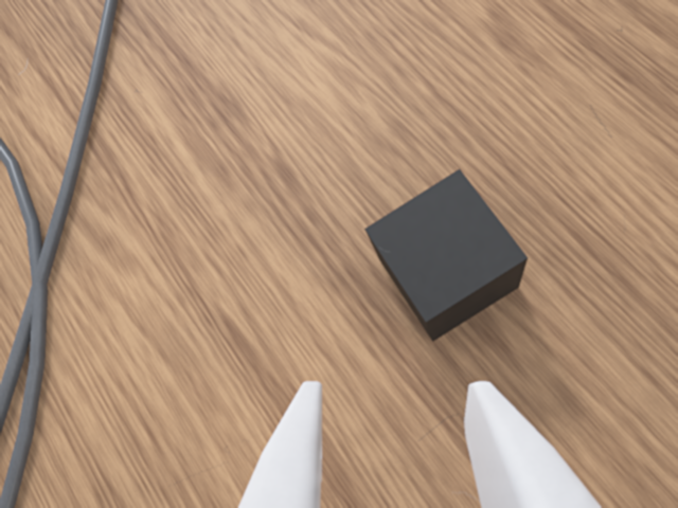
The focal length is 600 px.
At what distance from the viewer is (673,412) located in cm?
15.9

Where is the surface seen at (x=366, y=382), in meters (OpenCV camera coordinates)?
(0.008, 0.038, 0.178)

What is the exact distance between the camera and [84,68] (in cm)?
23.7

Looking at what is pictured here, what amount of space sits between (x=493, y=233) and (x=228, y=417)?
9.6 centimetres

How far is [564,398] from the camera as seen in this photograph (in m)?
0.166

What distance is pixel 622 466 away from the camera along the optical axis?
15.8 cm

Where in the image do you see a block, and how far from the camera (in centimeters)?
[447, 254], 15.4 centimeters

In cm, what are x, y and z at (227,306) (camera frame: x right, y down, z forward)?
(-3.6, 1.7, 19.4)

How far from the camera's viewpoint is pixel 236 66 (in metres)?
0.222

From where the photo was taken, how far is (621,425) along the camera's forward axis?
161 mm

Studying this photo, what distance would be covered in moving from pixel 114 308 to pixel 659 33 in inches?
7.79

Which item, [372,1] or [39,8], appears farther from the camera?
[39,8]

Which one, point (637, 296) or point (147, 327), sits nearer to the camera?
point (637, 296)

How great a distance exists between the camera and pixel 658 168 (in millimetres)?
179

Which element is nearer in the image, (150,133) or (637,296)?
(637,296)

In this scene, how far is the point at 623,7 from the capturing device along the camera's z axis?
7.78 inches

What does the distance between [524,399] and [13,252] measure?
7.11 inches

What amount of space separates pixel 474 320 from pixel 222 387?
7.9 cm
